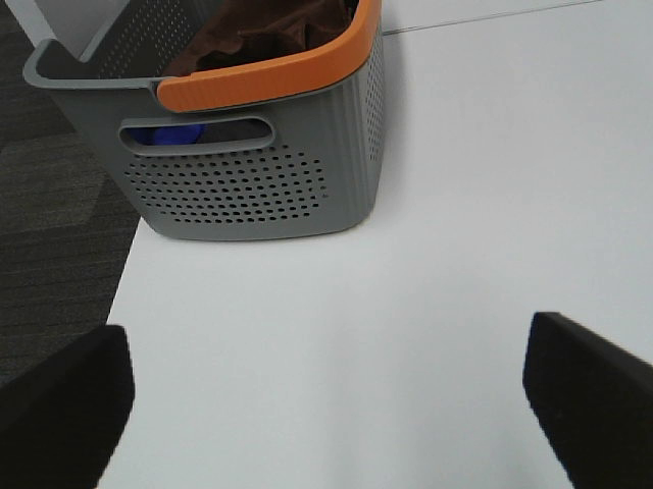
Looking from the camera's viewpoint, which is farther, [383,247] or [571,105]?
[571,105]

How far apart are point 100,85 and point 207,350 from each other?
0.219 meters

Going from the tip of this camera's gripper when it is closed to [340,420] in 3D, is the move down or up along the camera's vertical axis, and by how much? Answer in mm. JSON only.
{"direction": "down", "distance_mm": 109}

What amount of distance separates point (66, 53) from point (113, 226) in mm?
1241

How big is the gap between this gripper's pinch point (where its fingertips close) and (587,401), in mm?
56

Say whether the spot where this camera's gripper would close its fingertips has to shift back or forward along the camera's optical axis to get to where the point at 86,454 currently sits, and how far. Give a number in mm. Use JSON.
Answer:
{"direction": "back", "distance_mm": 21}

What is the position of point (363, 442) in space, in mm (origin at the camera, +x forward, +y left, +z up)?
(346, -27, -151)

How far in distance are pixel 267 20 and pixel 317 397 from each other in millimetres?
451

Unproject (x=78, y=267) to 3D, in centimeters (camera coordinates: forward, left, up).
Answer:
(148.3, 72.0, -13.2)

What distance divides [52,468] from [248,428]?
298 mm

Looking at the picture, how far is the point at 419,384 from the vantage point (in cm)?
36.6

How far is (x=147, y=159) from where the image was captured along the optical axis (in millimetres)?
400

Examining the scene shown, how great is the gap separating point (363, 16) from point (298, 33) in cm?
20.9

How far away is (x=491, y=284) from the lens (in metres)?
0.410

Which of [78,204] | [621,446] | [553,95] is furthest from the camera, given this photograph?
[78,204]

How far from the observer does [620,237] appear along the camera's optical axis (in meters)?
0.418

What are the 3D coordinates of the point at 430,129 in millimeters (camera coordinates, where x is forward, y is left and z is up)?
(549, -115, 101)

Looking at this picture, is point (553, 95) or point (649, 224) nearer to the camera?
point (649, 224)

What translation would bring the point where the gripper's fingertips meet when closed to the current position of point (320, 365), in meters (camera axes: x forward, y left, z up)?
(0.268, 0.003, -0.079)

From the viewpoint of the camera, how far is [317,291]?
0.434m

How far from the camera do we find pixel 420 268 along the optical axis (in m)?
0.432

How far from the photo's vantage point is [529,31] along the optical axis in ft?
2.107

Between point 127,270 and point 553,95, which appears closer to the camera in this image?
point 127,270

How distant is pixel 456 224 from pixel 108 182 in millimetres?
1534

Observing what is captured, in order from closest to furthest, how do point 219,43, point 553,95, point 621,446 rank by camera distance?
point 621,446
point 553,95
point 219,43

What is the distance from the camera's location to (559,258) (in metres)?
0.415

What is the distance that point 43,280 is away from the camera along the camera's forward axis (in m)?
1.470
